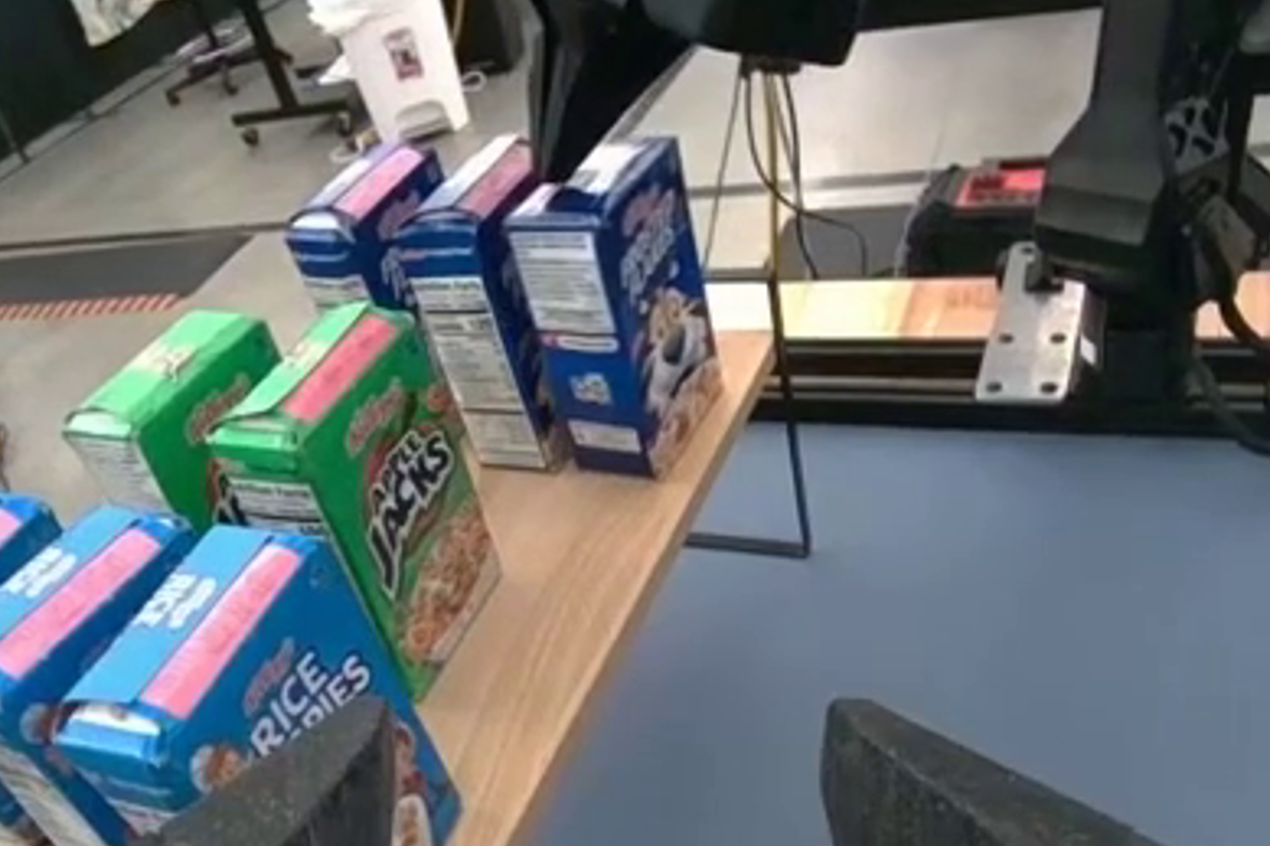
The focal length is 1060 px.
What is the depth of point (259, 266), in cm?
349.1
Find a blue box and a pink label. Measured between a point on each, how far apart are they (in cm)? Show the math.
Blue box: at (1, 667), depth ≈ 27.0 cm
Pink label: at (184, 681), depth ≈ 24.5 cm
Gap across the image ≈ 5.5 cm
Depth gap = 27.0 − 24.5 = 2.5 cm
Distance = √(gap across the image² + depth gap²) = √(5.5² + 2.5²) = 6.0 cm
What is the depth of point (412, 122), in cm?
390.5
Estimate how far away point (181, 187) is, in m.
4.32
